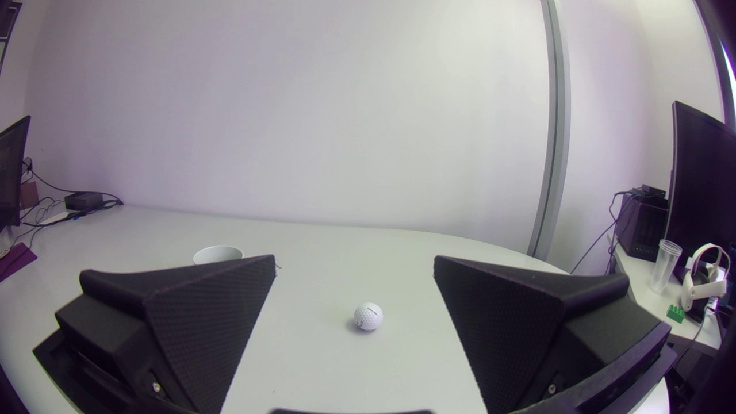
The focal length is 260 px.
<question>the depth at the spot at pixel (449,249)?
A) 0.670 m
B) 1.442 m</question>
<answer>A</answer>
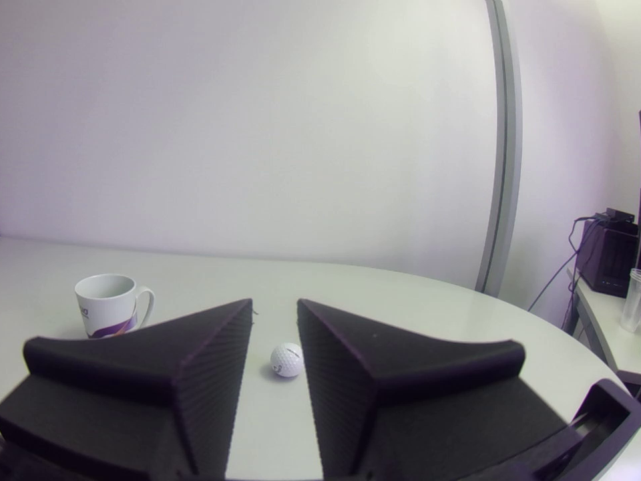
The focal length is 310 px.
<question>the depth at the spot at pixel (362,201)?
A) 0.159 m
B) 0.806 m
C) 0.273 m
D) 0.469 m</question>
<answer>B</answer>
